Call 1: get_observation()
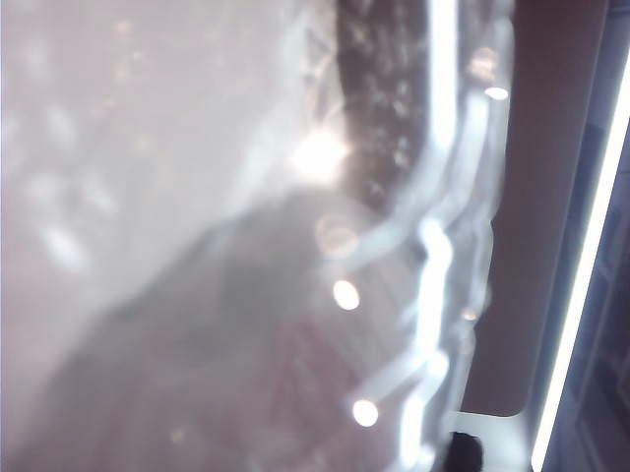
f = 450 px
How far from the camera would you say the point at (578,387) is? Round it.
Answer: 3.0 metres
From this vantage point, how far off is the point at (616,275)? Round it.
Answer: 3.0 metres
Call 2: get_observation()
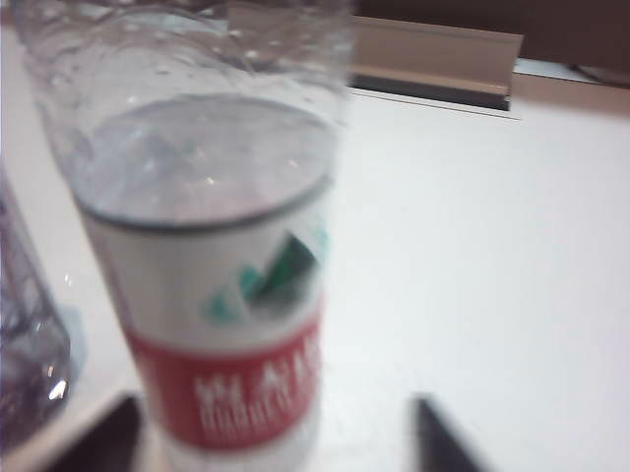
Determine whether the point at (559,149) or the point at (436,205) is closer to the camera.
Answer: the point at (436,205)
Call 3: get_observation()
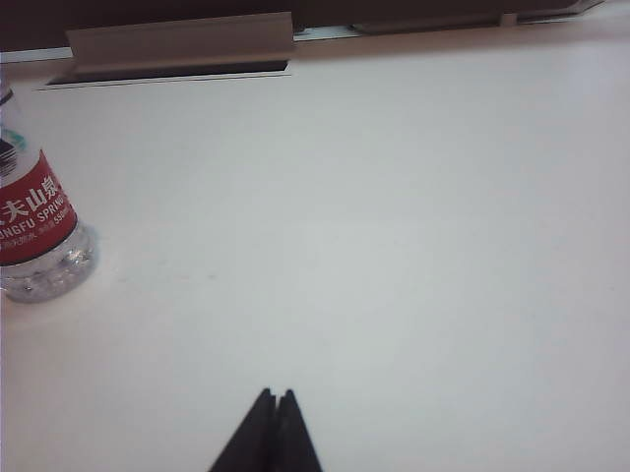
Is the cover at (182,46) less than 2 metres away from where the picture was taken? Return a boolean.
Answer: true
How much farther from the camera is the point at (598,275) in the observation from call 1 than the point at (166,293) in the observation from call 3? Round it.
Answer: 2.7 metres
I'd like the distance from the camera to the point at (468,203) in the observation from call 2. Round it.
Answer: 0.3 metres
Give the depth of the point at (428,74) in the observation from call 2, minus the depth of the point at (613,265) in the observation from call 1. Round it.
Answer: -2.4 metres
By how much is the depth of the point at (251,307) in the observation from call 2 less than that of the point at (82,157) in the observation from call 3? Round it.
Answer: 0.4 metres
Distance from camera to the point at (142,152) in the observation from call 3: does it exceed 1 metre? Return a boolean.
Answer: false
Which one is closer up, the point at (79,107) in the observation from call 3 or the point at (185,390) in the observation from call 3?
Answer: the point at (185,390) in the observation from call 3
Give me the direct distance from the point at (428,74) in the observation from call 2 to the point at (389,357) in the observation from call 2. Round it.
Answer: 0.4 metres
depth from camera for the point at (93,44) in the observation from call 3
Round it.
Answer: 0.7 metres
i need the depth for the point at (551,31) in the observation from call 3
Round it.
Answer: 0.6 metres
